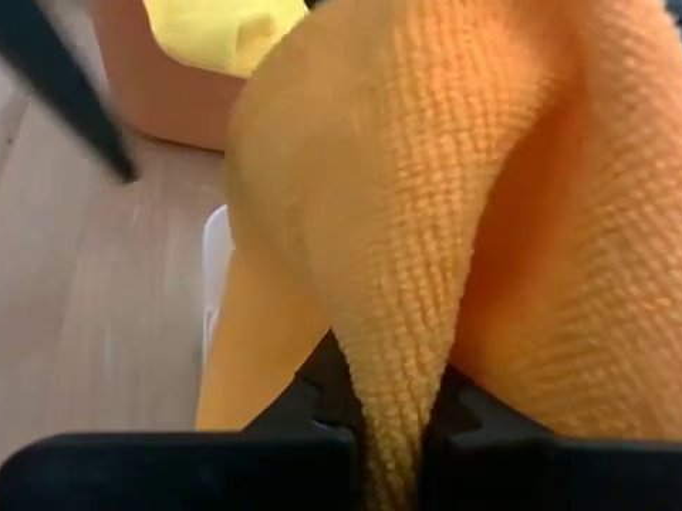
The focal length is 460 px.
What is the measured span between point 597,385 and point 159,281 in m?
0.235

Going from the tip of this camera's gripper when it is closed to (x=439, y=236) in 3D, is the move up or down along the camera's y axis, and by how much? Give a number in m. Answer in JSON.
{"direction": "up", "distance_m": 0.022}

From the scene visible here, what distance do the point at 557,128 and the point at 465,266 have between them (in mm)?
26

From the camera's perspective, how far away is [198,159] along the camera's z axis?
320 millimetres

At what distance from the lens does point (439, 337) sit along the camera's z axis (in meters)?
0.070

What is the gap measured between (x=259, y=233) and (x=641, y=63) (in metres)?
0.080

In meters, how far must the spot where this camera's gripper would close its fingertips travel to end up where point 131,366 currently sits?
0.166

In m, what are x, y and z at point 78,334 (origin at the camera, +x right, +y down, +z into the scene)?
(-0.132, 0.040, 0.227)

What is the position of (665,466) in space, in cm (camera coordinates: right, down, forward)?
(2.5, 1.6, 3.6)

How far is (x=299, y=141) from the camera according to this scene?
0.093 meters

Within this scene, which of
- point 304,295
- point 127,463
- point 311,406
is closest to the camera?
point 127,463

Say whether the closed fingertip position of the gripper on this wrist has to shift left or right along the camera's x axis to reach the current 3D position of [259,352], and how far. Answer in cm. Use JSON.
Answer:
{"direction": "left", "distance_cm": 2.9}

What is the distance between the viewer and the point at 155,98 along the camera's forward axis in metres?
0.271

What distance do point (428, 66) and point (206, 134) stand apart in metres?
0.257

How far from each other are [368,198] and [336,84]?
0.085ft

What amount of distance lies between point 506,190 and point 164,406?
20.0 centimetres

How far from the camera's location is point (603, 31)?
0.068 m

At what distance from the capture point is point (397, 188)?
0.235ft

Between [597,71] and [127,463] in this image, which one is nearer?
[127,463]

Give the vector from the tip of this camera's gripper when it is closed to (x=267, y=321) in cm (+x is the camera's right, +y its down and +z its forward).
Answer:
(-2.6, -0.3, 0.4)

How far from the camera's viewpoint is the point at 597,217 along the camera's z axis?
0.070 meters

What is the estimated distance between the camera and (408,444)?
6.8cm

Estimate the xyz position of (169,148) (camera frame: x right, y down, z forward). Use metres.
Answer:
(-0.120, -0.075, 0.318)

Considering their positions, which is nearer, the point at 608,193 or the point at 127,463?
the point at 127,463

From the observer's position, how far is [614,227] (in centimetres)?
6.9

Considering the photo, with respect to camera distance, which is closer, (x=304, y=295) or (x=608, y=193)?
(x=608, y=193)

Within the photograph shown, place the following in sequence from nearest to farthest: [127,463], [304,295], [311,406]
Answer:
[127,463], [311,406], [304,295]
